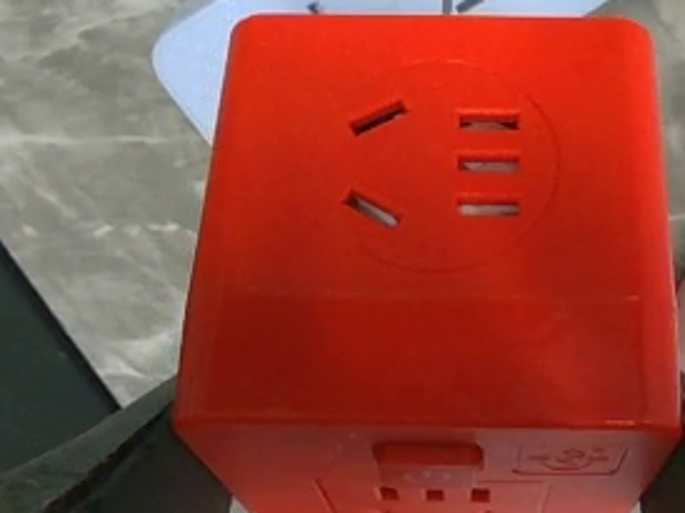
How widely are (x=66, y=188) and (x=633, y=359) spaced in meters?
0.176

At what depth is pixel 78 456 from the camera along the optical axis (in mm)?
108

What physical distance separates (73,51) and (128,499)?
15.2 centimetres

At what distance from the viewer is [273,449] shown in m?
0.120

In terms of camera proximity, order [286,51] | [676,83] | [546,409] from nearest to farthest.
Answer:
[546,409] < [286,51] < [676,83]

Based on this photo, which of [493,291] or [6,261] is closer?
[493,291]

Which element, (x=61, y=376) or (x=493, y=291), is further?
(x=61, y=376)

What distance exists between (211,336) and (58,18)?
13.9 centimetres

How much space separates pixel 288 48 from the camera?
0.435 feet

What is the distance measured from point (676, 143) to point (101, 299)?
0.157 meters

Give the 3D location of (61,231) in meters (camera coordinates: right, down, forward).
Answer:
(-0.070, -0.006, 0.257)

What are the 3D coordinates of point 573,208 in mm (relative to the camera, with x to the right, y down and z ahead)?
(28, -6, 118)

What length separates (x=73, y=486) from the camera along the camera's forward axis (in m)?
0.098

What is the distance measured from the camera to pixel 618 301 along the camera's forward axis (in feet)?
0.370

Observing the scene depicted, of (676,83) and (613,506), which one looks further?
(676,83)

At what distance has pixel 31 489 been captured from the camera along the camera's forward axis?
9.8cm

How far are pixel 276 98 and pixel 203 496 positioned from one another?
0.053 m

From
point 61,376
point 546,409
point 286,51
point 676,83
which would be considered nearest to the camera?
point 546,409

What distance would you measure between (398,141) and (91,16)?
131 millimetres

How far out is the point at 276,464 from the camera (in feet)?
0.412

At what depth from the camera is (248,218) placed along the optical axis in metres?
0.122

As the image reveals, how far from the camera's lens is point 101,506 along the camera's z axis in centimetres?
10.0

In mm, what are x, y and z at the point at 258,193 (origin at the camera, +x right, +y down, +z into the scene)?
(-10, -8, 124)
